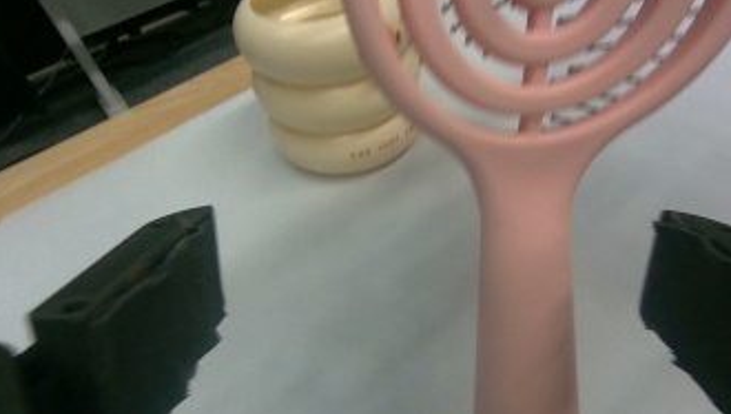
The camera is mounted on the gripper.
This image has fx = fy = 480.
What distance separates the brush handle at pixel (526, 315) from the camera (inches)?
Approx. 4.2 in
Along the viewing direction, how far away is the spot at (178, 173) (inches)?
Approx. 13.0 in
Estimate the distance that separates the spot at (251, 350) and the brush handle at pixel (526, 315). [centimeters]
Approx. 15.9 cm
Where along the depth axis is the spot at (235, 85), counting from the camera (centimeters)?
Approx. 43.3 cm
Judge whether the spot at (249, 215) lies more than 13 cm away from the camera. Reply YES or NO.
YES
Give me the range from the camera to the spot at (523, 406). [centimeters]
Approx. 11.0 cm
